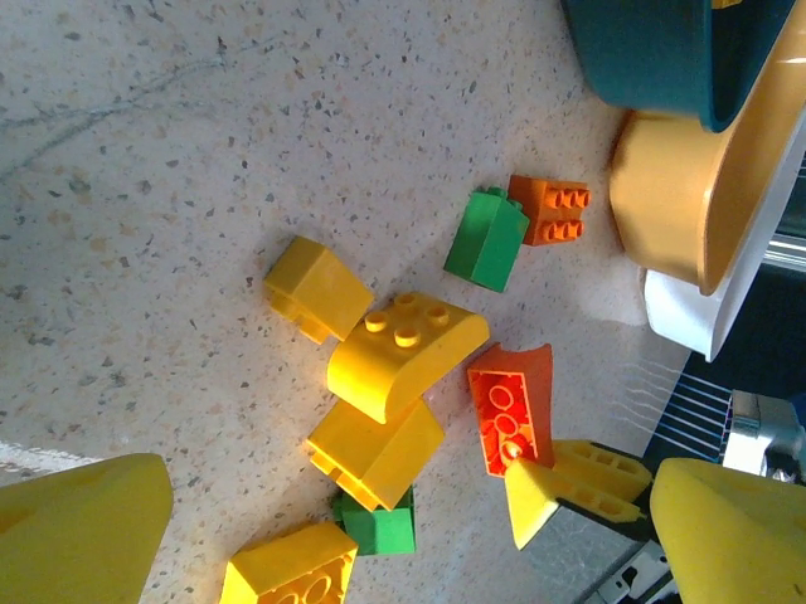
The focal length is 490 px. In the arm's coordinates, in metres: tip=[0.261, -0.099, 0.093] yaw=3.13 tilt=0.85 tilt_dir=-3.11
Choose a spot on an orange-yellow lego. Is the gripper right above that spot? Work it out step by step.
Orange-yellow lego: pixel (304, 566)
Where the gripper would land: (199, 336)
Offset right in the image ≈ 0.011 m
Offset up in the image ≈ -0.094 m
Image right, in the arm's axes = (cos(yaw), sin(yaw)) = (cos(3.13), sin(3.13)) = (-1.000, 0.012)
Image up, in the arm's axes = (-sin(yaw), cos(yaw)) = (-0.012, -1.000)
Move = offset right × image right + offset up × image up = 0.011 × (-1.000, 0.012) + (-0.094) × (-0.012, -1.000) = (-0.010, 0.094) m
Goal = tip + move = (0.261, -0.099) + (-0.010, 0.094) = (0.251, -0.005) m
Length of the move = √((-0.010)² + 0.094²) = 0.095 m
Lined up (within 0.02 m)? 0.095 ≥ 0.02, so no
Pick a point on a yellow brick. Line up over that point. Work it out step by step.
Yellow brick: pixel (311, 288)
Where the gripper would land: (199, 336)
Offset right in the image ≈ 0.030 m
Offset up in the image ≈ 0.010 m
Image right, in the arm's axes = (cos(yaw), sin(yaw)) = (cos(3.13), sin(3.13)) = (-1.000, 0.012)
Image up, in the arm's axes = (-sin(yaw), cos(yaw)) = (-0.012, -1.000)
Move = offset right × image right + offset up × image up = 0.030 × (-1.000, 0.012) + 0.010 × (-0.012, -1.000) = (-0.030, -0.010) m
Goal = tip + move = (0.261, -0.099) + (-0.030, -0.010) = (0.231, -0.109) m
Length of the move = √((-0.030)² + (-0.010)²) = 0.032 m
Lined up before the move (within 0.02 m)? 0.032 ≥ 0.02, so no
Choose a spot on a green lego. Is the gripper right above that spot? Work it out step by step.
Green lego: pixel (488, 239)
Where the gripper would land: (199, 336)
Offset right in the image ≈ 0.123 m
Offset up in the image ≈ 0.003 m
Image right, in the arm's axes = (cos(yaw), sin(yaw)) = (cos(3.13), sin(3.13)) = (-1.000, 0.012)
Image up, in the arm's axes = (-sin(yaw), cos(yaw)) = (-0.012, -1.000)
Move = offset right × image right + offset up × image up = 0.123 × (-1.000, 0.012) + 0.003 × (-0.012, -1.000) = (-0.123, -0.002) m
Goal = tip + move = (0.261, -0.099) + (-0.123, -0.002) = (0.138, -0.101) m
Length of the move = √((-0.123)² + (-0.002)²) = 0.123 m
Lined up (within 0.02 m)? 0.123 ≥ 0.02, so no
